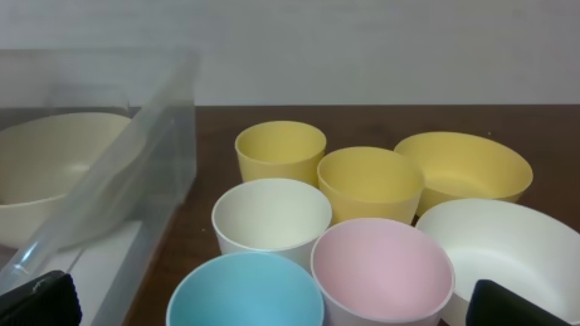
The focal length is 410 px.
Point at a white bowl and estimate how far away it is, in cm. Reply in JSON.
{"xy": [9, 179], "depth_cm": 39.8}
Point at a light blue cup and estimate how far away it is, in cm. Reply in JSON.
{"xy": [247, 301], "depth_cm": 24.4}
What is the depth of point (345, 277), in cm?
25.7
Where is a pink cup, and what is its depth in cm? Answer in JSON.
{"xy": [384, 276], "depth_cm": 26.1}
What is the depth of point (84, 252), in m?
0.24
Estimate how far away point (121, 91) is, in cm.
43.4
